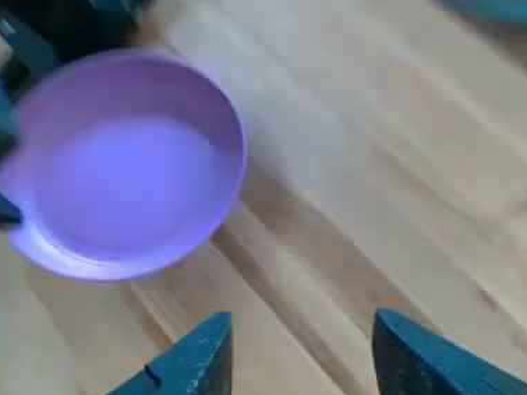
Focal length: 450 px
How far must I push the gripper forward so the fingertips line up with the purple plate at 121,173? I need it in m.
0.270 m
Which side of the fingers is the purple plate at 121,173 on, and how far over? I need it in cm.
12.5 cm left
